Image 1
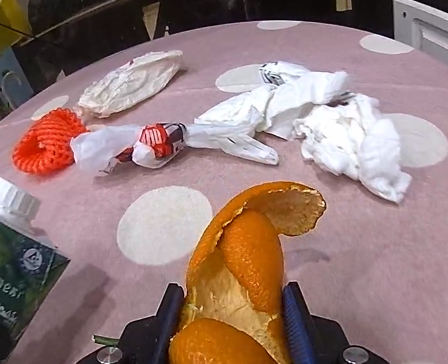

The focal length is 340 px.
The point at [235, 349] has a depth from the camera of 8 cm.
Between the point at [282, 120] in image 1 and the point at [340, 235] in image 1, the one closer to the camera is the point at [340, 235] in image 1.
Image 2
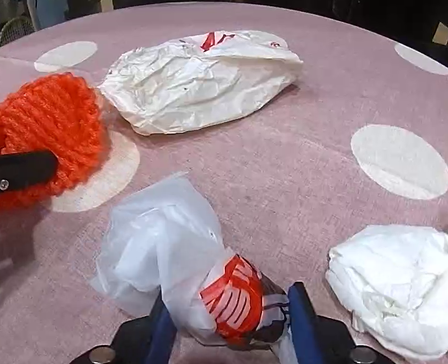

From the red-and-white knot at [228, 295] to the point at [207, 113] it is 13 cm.
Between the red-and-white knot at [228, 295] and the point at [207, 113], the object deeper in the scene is the point at [207, 113].
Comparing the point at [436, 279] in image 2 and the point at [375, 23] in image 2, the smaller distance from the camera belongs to the point at [436, 279] in image 2.
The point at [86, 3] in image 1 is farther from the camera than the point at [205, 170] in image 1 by 84 cm.
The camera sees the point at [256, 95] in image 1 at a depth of 26 cm.
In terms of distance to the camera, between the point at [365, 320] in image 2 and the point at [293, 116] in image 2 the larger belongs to the point at [293, 116] in image 2.
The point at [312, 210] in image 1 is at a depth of 15 cm.
